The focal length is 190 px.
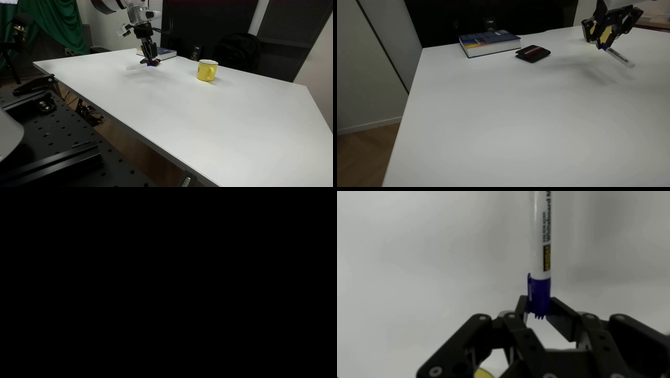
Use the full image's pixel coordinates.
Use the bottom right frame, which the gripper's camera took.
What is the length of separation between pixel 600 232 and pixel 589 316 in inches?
3.80

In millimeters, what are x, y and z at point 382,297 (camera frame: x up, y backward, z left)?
(-19, -294, 188)

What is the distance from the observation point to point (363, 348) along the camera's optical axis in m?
0.400

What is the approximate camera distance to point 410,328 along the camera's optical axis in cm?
32.5

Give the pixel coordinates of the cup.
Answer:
[483,373]

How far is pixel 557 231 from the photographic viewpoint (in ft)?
0.614

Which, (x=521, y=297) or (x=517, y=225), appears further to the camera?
(x=517, y=225)

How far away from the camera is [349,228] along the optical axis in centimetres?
23.3

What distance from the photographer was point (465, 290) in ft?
0.829

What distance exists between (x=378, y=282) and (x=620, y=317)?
300mm

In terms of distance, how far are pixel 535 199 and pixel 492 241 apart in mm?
91

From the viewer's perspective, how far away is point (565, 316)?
132 millimetres

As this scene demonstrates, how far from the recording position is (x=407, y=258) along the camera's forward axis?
241 mm

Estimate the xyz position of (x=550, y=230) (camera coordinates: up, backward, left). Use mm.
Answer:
(38, -130, -31)

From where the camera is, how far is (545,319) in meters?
0.250

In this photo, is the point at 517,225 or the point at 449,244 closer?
the point at 517,225

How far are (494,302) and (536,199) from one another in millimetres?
159

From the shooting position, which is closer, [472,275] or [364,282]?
[472,275]
